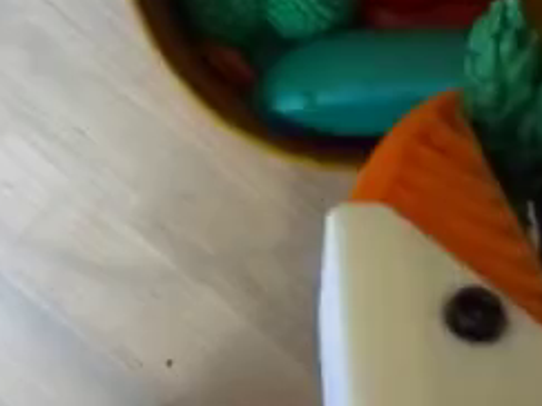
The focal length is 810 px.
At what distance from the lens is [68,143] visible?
350 millimetres

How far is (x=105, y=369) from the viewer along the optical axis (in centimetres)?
36.7

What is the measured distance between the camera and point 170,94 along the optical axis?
347mm

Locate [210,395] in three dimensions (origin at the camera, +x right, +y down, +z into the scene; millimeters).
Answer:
(-26, 85, 370)

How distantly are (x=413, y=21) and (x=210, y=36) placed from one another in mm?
72

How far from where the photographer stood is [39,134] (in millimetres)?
349

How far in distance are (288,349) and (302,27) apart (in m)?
0.16

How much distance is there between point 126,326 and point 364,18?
17.4 centimetres

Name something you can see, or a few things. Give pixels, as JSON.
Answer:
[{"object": "small round yellow-orange bucket", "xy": [161, 41]}]

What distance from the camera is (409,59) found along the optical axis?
242 mm

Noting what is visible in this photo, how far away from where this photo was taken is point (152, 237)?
0.36 m

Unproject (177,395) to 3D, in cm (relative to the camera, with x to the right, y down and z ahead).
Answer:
(-4.1, 8.5, 37.0)

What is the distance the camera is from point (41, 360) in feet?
1.20

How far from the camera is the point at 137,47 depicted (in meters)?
0.34

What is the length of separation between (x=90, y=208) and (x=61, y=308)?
0.152 ft
